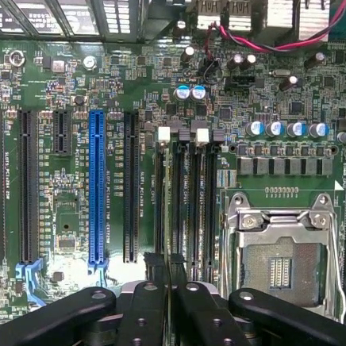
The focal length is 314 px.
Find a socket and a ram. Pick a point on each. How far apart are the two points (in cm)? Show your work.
Socket: at (281, 262), depth ≈ 19.7 cm
Ram: at (168, 210), depth ≈ 19.0 cm
Gap in the image plane ≈ 8.0 cm
Depth gap = 19.7 − 19.0 = 0.7 cm
Total distance = √(gap in the image plane² + depth gap²) = √(8.0² + 0.7²) = 8.0 cm
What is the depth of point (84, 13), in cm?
15.1
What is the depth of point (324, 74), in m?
0.20
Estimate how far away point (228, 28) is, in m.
0.18
